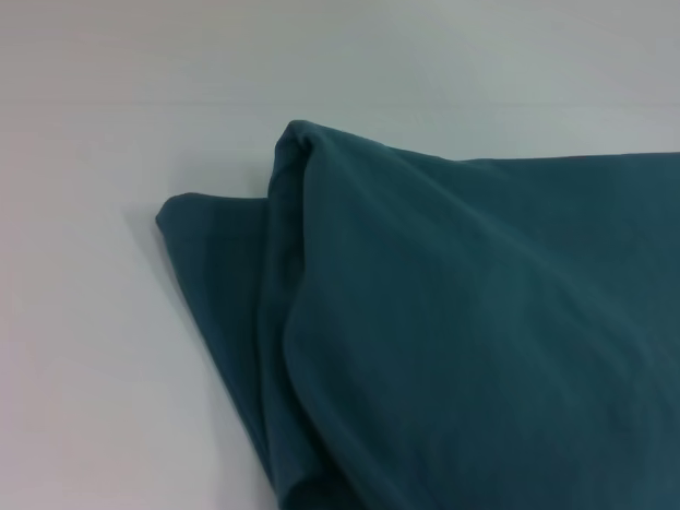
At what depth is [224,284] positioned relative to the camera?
0.26 meters

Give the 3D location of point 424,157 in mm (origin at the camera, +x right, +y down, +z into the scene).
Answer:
(46, -53, 366)

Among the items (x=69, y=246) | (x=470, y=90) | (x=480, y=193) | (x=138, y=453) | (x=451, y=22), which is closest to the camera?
(x=138, y=453)

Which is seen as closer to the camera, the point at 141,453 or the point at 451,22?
the point at 141,453

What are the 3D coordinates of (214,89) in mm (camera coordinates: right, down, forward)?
(-71, -94, 376)

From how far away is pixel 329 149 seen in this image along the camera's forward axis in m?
0.28

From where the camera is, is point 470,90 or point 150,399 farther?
point 470,90

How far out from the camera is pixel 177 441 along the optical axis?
0.21m

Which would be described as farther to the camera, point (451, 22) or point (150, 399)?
point (451, 22)

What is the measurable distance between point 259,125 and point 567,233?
0.581ft

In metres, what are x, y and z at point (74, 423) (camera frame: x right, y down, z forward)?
(-0.083, 0.053, 0.210)

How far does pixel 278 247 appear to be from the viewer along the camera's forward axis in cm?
27.5

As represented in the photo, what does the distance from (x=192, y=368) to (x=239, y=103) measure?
0.18m

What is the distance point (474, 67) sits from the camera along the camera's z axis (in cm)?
50.3

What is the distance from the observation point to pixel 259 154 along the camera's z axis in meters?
0.34

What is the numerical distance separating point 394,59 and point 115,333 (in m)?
0.31

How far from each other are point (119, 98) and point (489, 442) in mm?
248

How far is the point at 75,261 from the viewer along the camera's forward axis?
0.26 metres

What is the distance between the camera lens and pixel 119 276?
258 mm

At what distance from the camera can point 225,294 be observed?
26.1 cm

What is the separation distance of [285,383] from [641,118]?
41.7cm

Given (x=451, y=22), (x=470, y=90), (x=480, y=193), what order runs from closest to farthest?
(x=480, y=193), (x=470, y=90), (x=451, y=22)

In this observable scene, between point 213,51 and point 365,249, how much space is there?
0.21m
